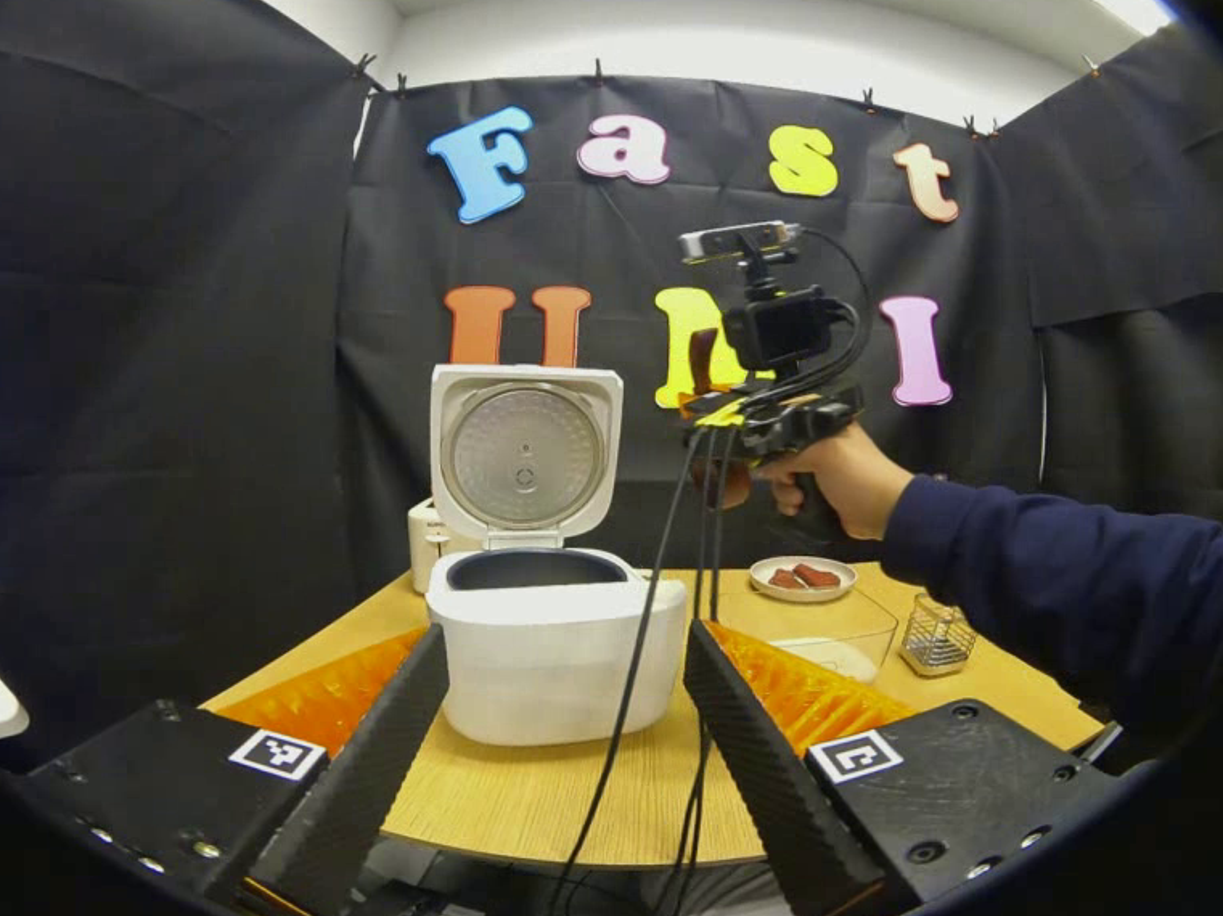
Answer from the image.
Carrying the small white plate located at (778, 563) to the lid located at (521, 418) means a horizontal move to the left in the frame.
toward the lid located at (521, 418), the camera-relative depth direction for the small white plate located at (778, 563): closer
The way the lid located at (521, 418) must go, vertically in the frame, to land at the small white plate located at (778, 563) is down.
